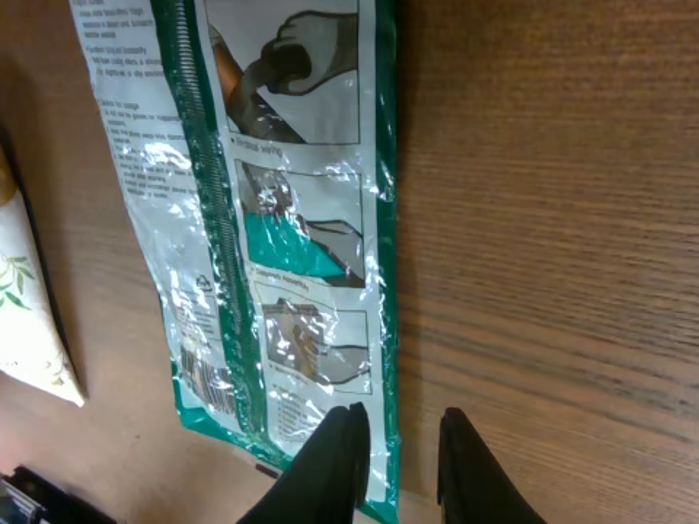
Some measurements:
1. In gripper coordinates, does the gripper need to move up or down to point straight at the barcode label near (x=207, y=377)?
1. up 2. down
2.
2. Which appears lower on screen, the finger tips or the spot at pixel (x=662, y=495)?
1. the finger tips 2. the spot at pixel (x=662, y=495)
2.
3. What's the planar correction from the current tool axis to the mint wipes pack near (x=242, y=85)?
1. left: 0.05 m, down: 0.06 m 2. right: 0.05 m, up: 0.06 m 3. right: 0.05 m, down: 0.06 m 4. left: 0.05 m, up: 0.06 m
4.
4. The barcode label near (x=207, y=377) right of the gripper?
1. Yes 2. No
2.
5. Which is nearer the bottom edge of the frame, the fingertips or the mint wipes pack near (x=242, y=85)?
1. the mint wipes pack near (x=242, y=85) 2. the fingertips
2.
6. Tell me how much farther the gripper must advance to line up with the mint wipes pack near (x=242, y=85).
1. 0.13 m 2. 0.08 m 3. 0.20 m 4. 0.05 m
2.
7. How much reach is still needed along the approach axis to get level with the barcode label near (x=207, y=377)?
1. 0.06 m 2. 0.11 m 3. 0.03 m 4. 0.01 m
2.
